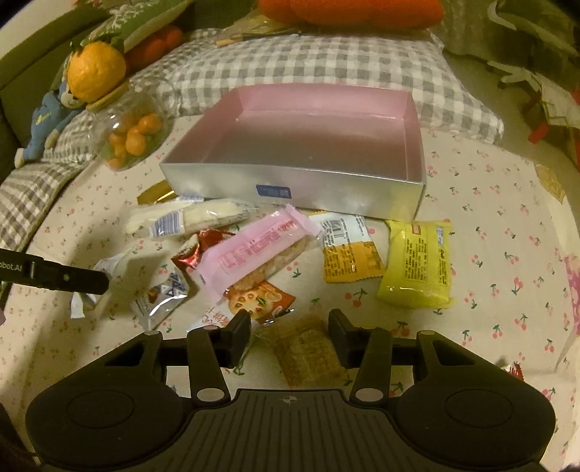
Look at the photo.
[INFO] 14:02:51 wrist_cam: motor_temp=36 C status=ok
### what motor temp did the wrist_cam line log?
36 C

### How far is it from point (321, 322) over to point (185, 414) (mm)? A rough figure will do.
Around 155 millimetres, point to point.

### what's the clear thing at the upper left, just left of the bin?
a glass jar of small orange items

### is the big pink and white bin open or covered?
The bin is open at the top.

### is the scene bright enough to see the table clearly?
yes, it's well lit

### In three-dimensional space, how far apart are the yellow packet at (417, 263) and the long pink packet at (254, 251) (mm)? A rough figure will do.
Straight line: 122 millimetres.

